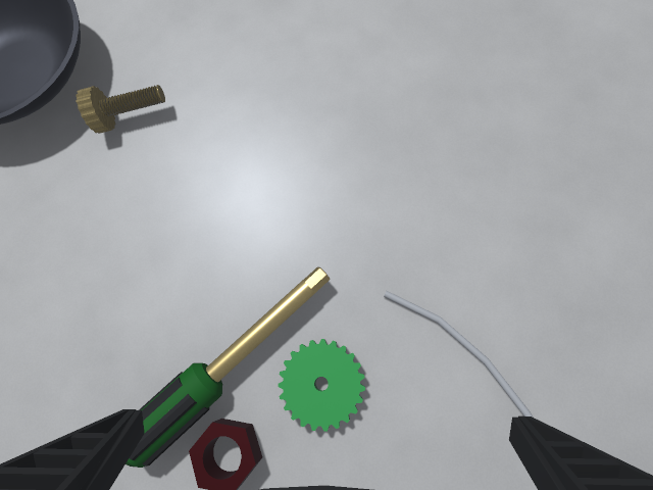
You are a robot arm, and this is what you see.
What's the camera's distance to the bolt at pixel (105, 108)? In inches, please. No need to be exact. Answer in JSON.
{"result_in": 9}
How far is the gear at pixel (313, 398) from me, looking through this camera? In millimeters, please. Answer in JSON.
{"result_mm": 184}
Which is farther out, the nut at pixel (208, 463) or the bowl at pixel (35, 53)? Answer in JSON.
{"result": "bowl"}
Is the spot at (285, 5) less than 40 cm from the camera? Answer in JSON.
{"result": true}
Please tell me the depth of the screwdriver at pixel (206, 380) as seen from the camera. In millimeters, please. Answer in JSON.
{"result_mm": 179}
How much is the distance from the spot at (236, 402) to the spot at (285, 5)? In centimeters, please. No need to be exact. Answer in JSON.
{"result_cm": 23}
